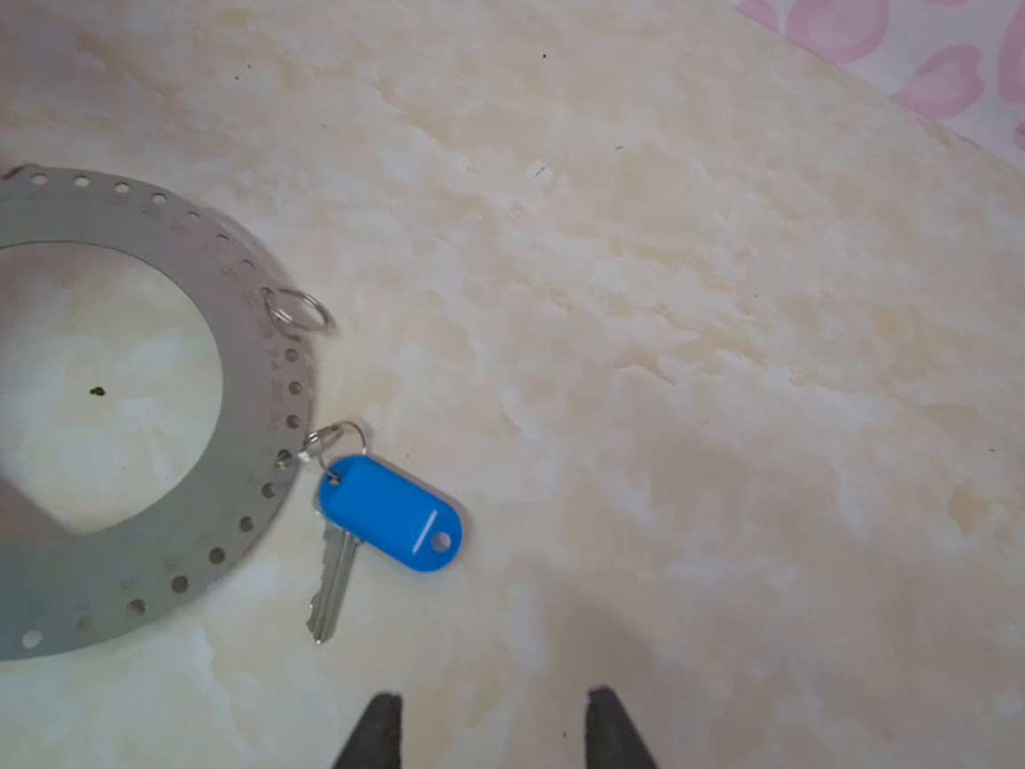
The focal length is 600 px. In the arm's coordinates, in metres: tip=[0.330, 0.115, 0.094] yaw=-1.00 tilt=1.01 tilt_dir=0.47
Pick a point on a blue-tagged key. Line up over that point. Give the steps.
Blue-tagged key: at (392, 512)
Where the gripper would land: (436, 740)
Offset right in the image ≈ -0.018 m
Offset up in the image ≈ 0.058 m
Image right, in the arm's axes = (cos(yaw), sin(yaw)) = (cos(-1.00), sin(-1.00)) = (0.540, -0.841)
Image up, in the arm's axes = (-sin(yaw), cos(yaw)) = (0.841, 0.540)
Move = offset right * image right + offset up * image up = -0.018 * (0.540, -0.841) + 0.058 * (0.841, 0.540) = (0.039, 0.046) m
Target = tip + move = (0.330, 0.115) + (0.039, 0.046) = (0.369, 0.161) m
Distance to move = sqrt(0.039^2 + 0.046^2) = 0.060 m
Already lined up (within 0.02 m)? 0.060 >= 0.02, so no
